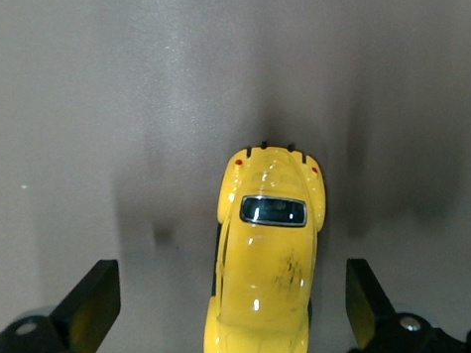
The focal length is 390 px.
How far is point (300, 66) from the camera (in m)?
0.166
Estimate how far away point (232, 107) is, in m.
0.168
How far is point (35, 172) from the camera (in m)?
0.172
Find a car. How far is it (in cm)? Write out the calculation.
Location: (271, 205)
Edge pixels: (216, 246), (316, 256)
Apparent size = √((316 − 216)² + (256 − 246)²) = 100 px
True size ≈ 3.9 cm
Depth = focal length × true size / apparent size = 390 × 3.9 / 100 = 15.2 cm
